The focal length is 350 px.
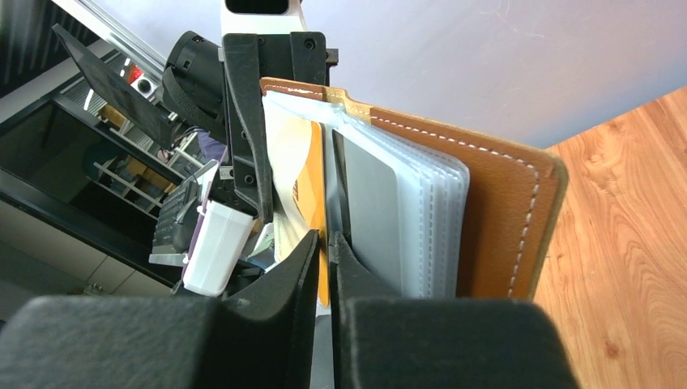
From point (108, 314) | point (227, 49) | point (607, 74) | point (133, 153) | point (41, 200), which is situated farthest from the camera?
point (133, 153)

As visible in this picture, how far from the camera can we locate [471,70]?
561 mm

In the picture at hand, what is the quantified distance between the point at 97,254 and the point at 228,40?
4241mm

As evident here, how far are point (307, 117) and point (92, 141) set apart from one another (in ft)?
15.92

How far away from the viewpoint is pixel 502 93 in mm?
575

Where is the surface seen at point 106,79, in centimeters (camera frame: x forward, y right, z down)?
(57.4, -38.8, -18.8)

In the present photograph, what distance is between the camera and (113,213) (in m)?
3.95

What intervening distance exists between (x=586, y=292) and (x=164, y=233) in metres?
0.77

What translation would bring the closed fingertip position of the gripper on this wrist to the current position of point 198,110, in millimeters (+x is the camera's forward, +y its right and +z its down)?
(160, -120, -92)

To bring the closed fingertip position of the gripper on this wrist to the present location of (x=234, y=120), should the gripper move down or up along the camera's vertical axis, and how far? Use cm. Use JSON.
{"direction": "up", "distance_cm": 6.5}

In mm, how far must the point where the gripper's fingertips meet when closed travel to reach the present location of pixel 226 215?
255

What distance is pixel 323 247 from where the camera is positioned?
0.14 m

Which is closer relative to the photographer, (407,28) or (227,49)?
(227,49)

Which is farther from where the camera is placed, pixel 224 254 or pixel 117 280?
pixel 117 280

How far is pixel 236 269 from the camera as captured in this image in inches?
19.93

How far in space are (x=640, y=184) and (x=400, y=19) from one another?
398 mm

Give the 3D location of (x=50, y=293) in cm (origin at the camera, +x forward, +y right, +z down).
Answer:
(358.2, -300.7, 105.1)

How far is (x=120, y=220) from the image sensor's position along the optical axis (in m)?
3.96

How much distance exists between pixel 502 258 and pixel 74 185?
188.23 inches

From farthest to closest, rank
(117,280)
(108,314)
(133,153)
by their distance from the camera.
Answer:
(133,153) → (117,280) → (108,314)

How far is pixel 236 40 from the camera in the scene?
0.21m

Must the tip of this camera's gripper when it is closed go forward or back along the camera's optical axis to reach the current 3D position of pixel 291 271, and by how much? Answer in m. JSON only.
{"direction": "back", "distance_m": 0.052}

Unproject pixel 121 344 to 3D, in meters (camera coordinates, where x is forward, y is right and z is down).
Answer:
(0.031, -0.020, 0.014)

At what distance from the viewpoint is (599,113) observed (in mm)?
557

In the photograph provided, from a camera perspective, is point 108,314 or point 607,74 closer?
point 108,314

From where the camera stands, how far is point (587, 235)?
1.493 feet

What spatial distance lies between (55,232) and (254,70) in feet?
14.00
